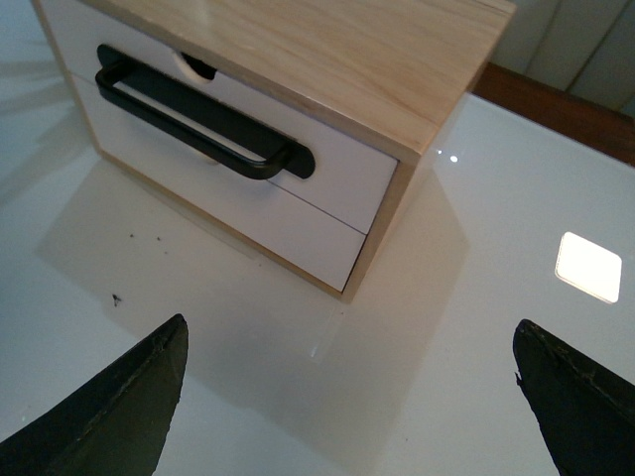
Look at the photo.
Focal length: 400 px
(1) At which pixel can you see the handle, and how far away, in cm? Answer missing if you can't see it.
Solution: <190, 113>, 30.3 cm
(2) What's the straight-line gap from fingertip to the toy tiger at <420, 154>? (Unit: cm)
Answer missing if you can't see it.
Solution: missing
